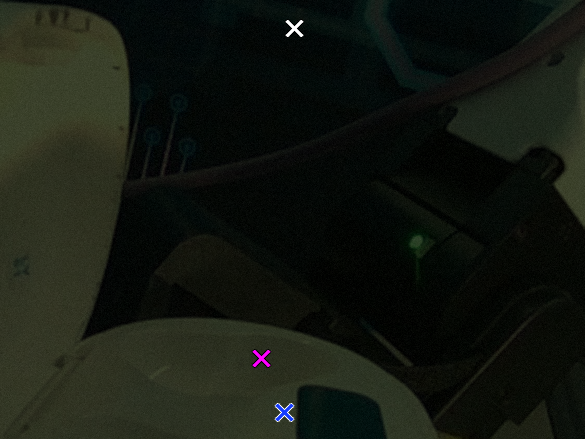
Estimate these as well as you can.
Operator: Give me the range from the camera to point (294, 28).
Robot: The camera is separated from point (294, 28) by 0.729m.
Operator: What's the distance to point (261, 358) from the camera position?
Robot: Point (261, 358) appears at a camera distance of 0.081m.
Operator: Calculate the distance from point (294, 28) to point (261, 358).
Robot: In the real scene, point (294, 28) and point (261, 358) are separated by 0.675m, point to point.
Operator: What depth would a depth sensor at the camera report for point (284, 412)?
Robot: From the viewpoint of this photo, point (284, 412) is 0.072m away.
